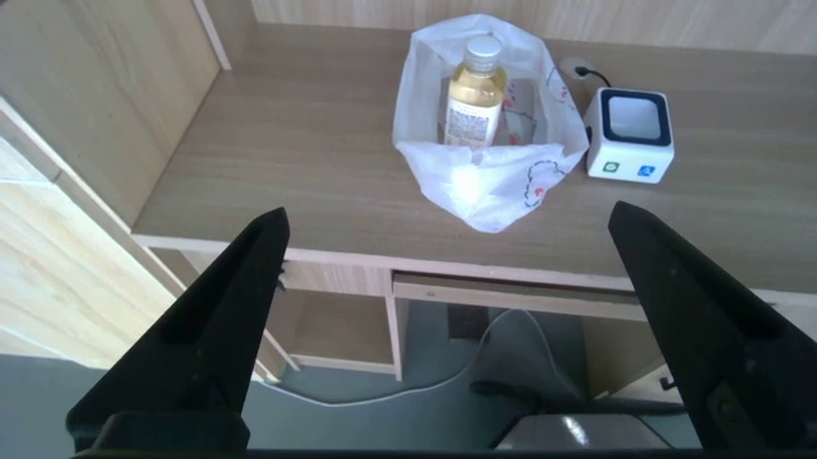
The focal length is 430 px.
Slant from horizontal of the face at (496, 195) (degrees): 77
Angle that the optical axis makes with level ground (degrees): 55
